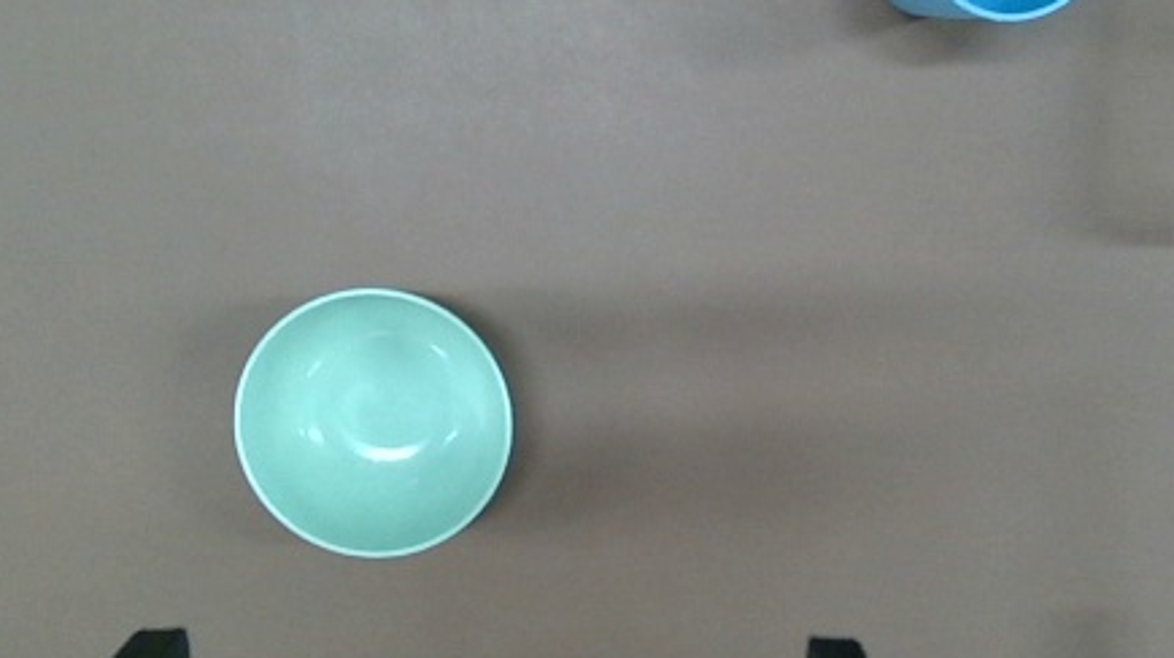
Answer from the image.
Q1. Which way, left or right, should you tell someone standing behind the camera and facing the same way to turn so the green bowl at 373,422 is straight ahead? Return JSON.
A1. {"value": "left"}

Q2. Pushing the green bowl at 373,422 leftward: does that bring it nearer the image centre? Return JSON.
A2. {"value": "no"}

